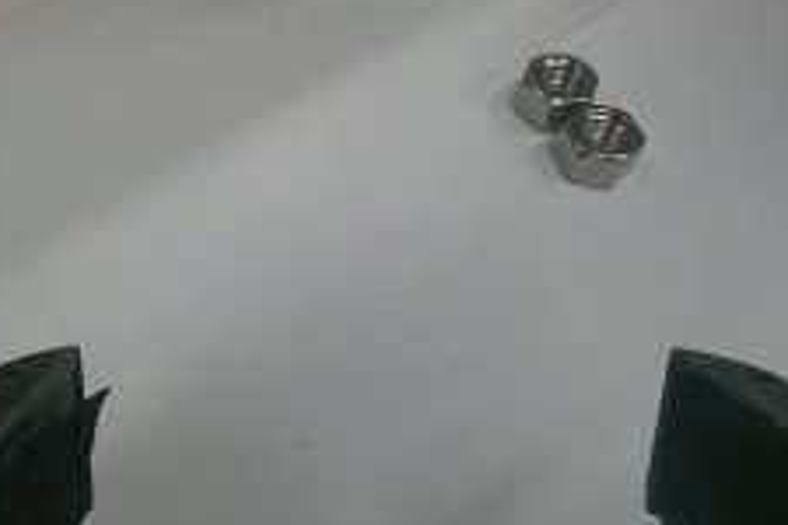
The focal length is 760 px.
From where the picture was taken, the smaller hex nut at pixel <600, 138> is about 0.22 m away.
